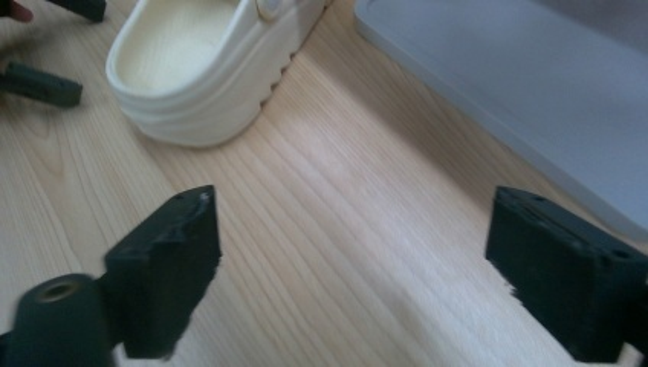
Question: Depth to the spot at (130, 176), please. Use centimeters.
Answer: 21.8 centimeters

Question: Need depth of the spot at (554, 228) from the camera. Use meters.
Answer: 0.073 meters

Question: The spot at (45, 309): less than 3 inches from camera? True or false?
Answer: True

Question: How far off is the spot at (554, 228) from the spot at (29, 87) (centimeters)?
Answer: 29.3 centimeters

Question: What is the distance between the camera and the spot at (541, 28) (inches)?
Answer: 8.8 inches

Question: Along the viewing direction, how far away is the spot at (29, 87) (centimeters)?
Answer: 21.7 centimeters

